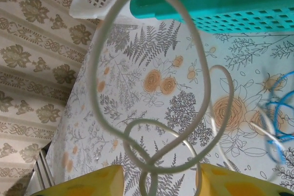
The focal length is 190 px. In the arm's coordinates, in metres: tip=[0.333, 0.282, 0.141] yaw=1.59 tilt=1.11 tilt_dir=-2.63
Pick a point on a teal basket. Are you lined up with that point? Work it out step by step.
Teal basket: pixel (254, 5)
Where the gripper would land if lowered vertically: (254, 182)
Gap right in the picture ≈ 0.059 m
Gap up in the picture ≈ 0.087 m
Picture right, in the arm's axes = (cos(yaw), sin(yaw)) = (cos(1.59), sin(1.59)) = (-0.019, 1.000)
Picture up, in the arm's axes = (-sin(yaw), cos(yaw)) = (-1.000, -0.019)
Move = gap right * picture right + gap up * picture up = 0.059 * (-0.019, 1.000) + 0.087 * (-1.000, -0.019) = (-0.088, 0.057) m
Target = tip + move = (0.333, 0.282) + (-0.088, 0.057) = (0.245, 0.339) m
Distance to move = sqrt((-0.088)^2 + 0.057^2) = 0.105 m
Lined up (within 0.02 m)? 0.105 >= 0.02, so no
